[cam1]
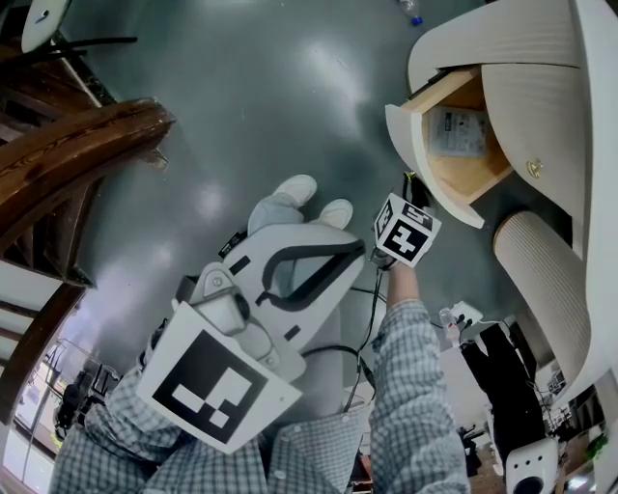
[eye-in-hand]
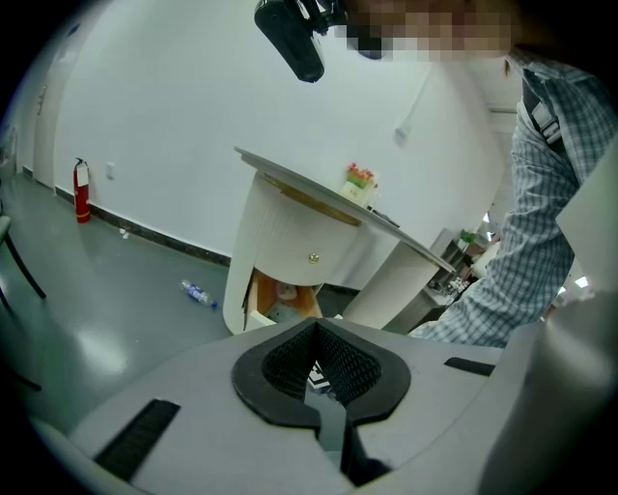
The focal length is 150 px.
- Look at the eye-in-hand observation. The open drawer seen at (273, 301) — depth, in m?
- ~0.54 m
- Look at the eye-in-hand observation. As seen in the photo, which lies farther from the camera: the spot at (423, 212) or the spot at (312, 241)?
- the spot at (423, 212)
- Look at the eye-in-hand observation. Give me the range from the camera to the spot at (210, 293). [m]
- ~0.72 m
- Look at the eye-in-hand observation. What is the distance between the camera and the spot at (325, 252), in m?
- ~0.36 m
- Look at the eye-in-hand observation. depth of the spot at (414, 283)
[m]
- ~0.71 m
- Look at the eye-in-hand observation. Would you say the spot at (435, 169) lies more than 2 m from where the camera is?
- no
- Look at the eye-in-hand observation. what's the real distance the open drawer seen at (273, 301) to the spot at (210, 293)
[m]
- ~0.46 m
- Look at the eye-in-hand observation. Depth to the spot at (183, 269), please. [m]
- ~0.72 m
